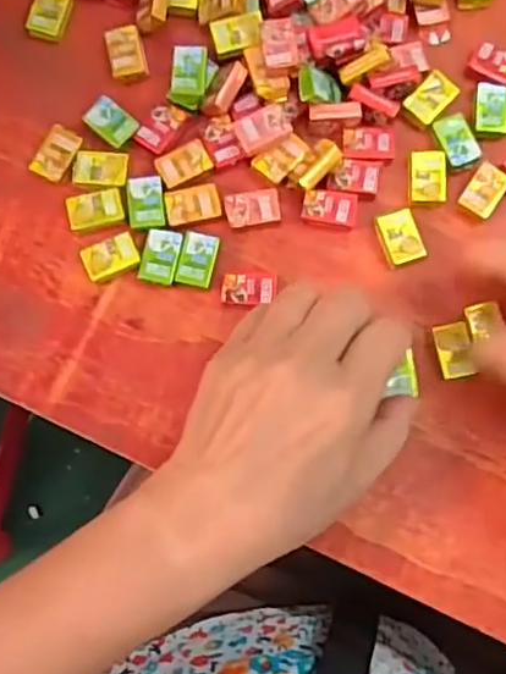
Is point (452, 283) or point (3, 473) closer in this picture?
point (452, 283)

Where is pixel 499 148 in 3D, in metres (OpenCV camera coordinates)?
(0.123, -0.094, 0.351)

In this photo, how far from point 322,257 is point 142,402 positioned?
0.364ft

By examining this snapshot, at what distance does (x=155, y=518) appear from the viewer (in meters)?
0.267

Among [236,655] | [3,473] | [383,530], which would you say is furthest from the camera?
[3,473]

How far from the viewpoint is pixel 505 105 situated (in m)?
0.347

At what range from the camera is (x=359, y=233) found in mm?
342

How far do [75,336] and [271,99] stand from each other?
14.9 cm

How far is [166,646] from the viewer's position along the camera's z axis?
371 mm

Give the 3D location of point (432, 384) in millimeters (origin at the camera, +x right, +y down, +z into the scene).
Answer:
(83, 22, 326)

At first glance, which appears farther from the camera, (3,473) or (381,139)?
(3,473)

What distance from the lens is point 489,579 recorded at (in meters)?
0.315

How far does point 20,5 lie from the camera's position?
362 mm

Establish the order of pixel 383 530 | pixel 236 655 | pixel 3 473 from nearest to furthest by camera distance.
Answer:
pixel 383 530 → pixel 236 655 → pixel 3 473

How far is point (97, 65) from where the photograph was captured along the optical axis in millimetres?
353

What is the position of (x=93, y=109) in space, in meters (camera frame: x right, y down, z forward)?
(-0.078, -0.112, 0.345)

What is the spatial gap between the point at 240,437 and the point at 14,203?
0.172 metres

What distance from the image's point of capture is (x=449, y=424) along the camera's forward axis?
12.79 inches

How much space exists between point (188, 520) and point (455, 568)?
0.134m

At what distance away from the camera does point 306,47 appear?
0.338 meters

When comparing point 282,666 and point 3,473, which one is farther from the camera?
point 3,473

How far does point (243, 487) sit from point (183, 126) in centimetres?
18.4

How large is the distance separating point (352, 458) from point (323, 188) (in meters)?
0.137
